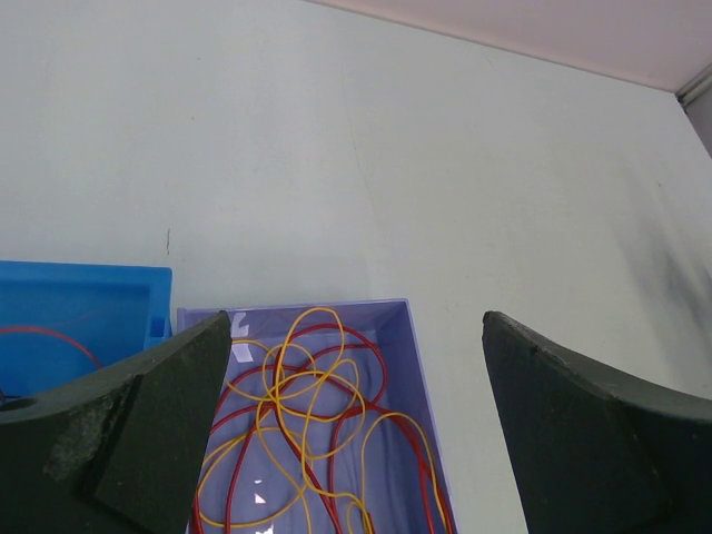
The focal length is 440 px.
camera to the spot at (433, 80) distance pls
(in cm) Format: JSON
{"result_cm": 58.9}

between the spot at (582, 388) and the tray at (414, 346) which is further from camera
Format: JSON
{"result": "tray at (414, 346)"}

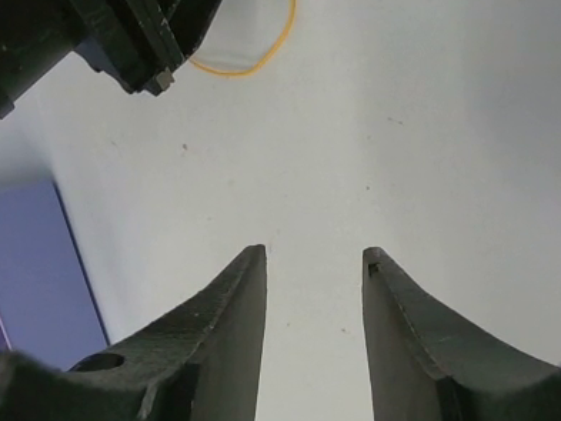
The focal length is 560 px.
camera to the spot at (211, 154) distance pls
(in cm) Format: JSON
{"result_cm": 33.4}

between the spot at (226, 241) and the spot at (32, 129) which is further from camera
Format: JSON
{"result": "spot at (32, 129)"}

